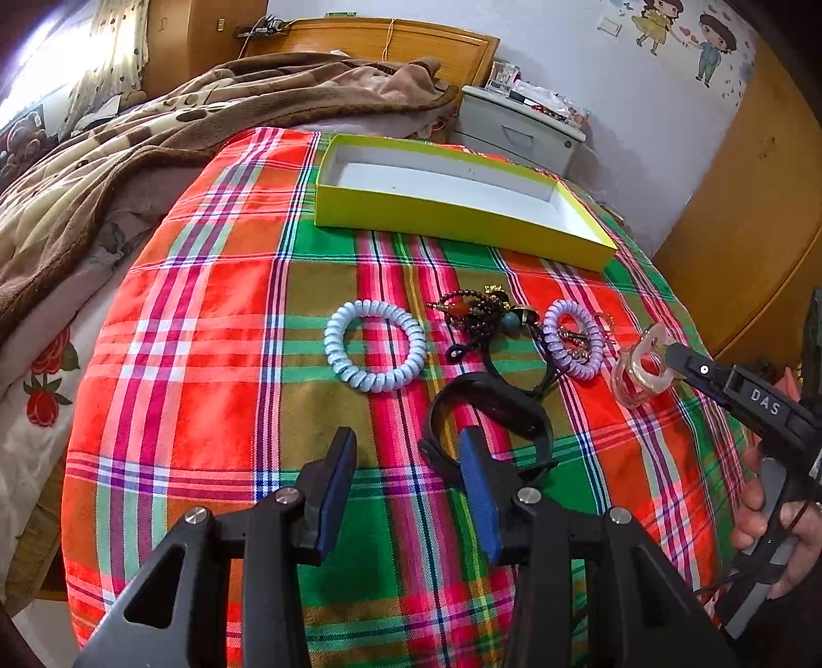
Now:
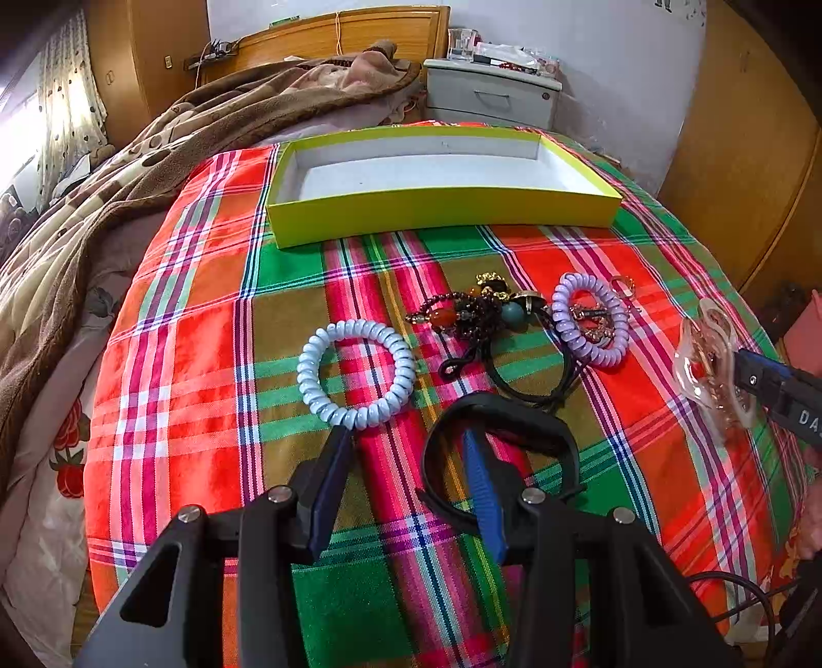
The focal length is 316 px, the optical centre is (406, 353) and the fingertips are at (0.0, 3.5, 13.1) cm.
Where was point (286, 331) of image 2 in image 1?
[317, 295]
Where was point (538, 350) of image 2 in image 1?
[526, 355]
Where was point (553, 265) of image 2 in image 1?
[547, 292]
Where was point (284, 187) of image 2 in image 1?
[327, 173]
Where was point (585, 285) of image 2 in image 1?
[573, 311]
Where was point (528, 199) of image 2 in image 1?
[535, 233]
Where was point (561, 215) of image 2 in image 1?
[561, 253]
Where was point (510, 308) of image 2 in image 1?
[509, 316]
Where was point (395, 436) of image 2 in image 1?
[404, 400]
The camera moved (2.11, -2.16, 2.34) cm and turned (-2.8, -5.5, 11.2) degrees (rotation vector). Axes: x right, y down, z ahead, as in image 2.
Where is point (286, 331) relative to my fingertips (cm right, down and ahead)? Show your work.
In image 1: (317, 295)
Lens distortion: small
With the camera's turn undone = (317, 295) rotated by (2.8, 5.5, -11.2) degrees = (337, 296)
Shift in x = 337 - 286 = 51 px
Pixels from centre = 337 - 406 = -69 px
Depth = (focal length * move right - pixels from centre * move ahead) / shift = (316 * 2.11 - (-69) * 2.34) / 51 = (666.76 - (-161.46)) / 51 = 828.22 / 51 = 16.2 cm
Right of the camera: about -6.5 cm
Down from the camera: about -1.2 cm
From the fingertips = (right, down, depth) - fingertips = (-6.5, -1.2, 16.2) - (0.0, 3.5, 13.1) = (-6.5, -4.7, 3.1) cm
Would closing now pinch that exact spot? no
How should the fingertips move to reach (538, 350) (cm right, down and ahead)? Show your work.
In image 1: (526, 355)
Lens distortion: small
With the camera's turn undone = (526, 355) rotated by (2.8, 5.5, -11.2) degrees = (559, 312)
Shift in y = 312 - 350 = -38 px
Pixels from centre = 312 - 353 = -41 px
Depth = (focal length * move down - pixels from centre * move ahead) / shift = (316 * (-2.16) - (-41) * 2.34) / (-38) = (-682.56 - (-95.94)) / (-38) = -586.62 / (-38) = 15.4 cm
Right of the camera: about 6.9 cm
Down from the camera: about -0.2 cm
From the fingertips = (right, down, depth) - fingertips = (6.9, -0.2, 15.4) - (0.0, 3.5, 13.1) = (6.9, -3.7, 2.3) cm
Would closing now pinch that exact spot? no
